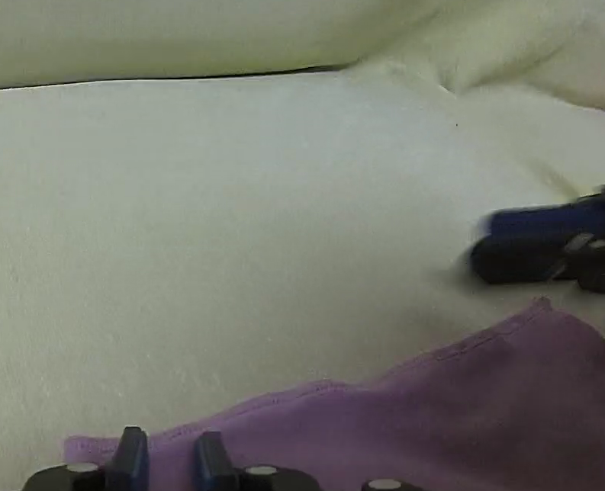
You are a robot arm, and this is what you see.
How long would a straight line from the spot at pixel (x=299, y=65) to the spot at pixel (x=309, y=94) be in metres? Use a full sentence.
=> Between the spot at pixel (x=299, y=65) and the spot at pixel (x=309, y=94), the distance is 0.046m.
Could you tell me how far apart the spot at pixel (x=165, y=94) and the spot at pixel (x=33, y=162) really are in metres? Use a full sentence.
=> distance from the spot at pixel (x=165, y=94) to the spot at pixel (x=33, y=162) is roughly 0.145m
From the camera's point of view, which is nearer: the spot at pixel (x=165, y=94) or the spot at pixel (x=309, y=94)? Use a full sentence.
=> Between the spot at pixel (x=165, y=94) and the spot at pixel (x=309, y=94), the one that comes first in depth is the spot at pixel (x=165, y=94).
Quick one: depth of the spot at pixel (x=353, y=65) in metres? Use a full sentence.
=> Relative to the camera, the spot at pixel (x=353, y=65) sits at a depth of 0.589m.
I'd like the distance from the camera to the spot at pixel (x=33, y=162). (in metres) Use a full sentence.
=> The z-distance from the camera to the spot at pixel (x=33, y=162) is 0.323m.
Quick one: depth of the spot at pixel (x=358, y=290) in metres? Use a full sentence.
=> The spot at pixel (x=358, y=290) appears at a camera distance of 0.302m.
